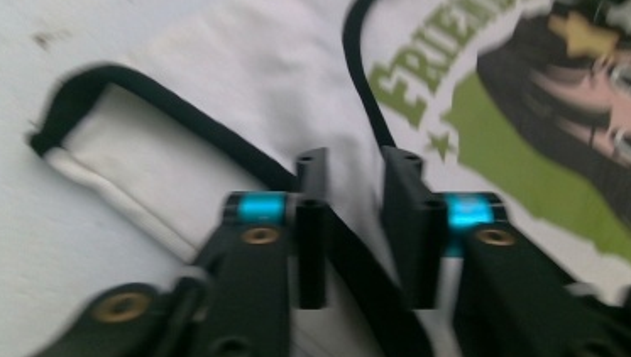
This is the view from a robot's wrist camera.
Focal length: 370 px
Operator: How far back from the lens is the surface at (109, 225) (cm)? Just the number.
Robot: 11.5
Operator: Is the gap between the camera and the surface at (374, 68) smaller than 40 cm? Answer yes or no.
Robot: yes
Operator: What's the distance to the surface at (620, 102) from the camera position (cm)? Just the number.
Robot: 17.0
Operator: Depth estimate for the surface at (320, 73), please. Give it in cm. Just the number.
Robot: 15.1
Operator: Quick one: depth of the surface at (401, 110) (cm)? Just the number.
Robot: 14.9
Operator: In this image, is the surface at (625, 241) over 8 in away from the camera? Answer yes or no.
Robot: no
